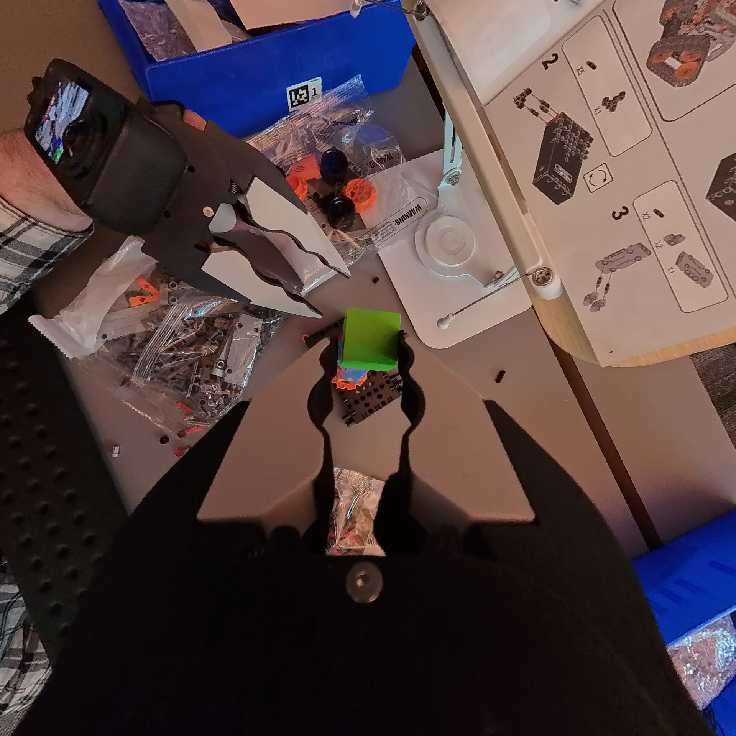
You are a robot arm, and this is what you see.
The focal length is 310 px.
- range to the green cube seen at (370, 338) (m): 0.139
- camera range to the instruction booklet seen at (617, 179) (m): 0.174
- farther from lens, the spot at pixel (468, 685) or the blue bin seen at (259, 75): blue bin seen at (259, 75)
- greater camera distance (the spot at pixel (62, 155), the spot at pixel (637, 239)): spot at pixel (637, 239)
